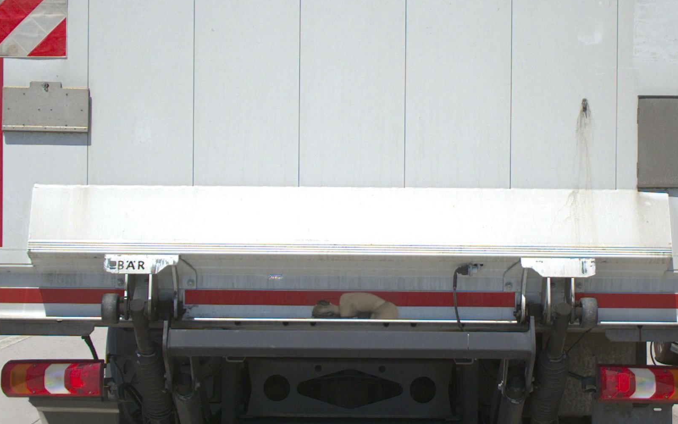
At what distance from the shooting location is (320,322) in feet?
15.7

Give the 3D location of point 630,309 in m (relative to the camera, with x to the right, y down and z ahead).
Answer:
(0.96, 0.32, 4.78)

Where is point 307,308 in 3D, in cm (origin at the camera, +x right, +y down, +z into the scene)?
(-10, 32, 479)

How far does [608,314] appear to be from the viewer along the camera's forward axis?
15.7 ft

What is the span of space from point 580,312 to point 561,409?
1.52m

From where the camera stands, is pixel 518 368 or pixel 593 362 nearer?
pixel 593 362

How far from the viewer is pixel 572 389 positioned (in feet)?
19.5

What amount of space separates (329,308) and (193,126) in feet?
2.45

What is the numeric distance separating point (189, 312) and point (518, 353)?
2.61 m

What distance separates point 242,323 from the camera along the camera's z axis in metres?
5.01

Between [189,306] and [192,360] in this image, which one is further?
[192,360]

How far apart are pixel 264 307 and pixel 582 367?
173cm

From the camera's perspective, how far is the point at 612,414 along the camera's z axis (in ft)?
19.3

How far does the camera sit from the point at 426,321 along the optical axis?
15.7 feet

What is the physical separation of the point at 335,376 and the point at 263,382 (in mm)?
324

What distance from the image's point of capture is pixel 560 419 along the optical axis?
594 cm

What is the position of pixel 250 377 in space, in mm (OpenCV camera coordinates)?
(-323, 597, 5284)

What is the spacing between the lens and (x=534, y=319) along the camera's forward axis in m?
4.99

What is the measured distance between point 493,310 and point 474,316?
0.23 ft

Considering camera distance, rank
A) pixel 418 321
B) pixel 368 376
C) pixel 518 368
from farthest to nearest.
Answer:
pixel 518 368 > pixel 368 376 > pixel 418 321

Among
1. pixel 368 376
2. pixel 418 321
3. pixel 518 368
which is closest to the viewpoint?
pixel 418 321

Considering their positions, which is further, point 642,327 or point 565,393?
point 565,393

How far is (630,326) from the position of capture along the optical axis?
484 cm
